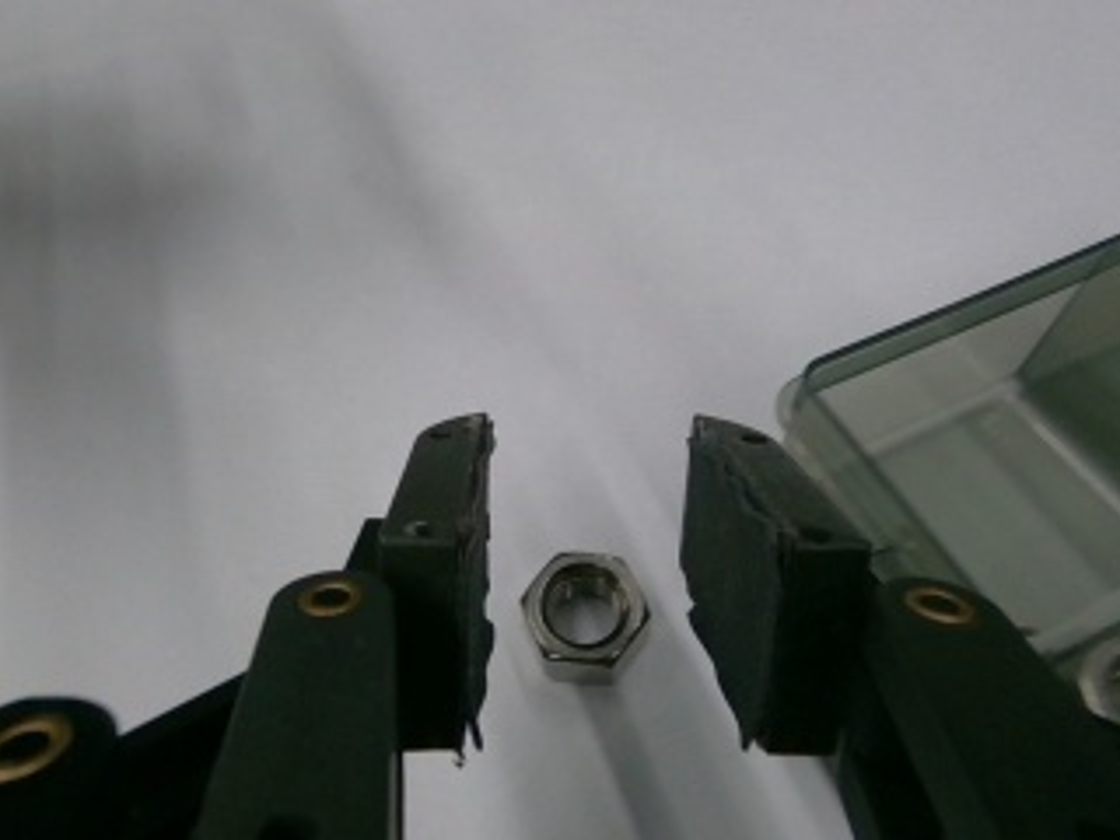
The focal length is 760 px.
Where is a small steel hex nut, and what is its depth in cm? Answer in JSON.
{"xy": [579, 575], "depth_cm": 13.9}
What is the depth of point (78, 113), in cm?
26.5
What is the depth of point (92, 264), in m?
0.219
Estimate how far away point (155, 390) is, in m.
0.190
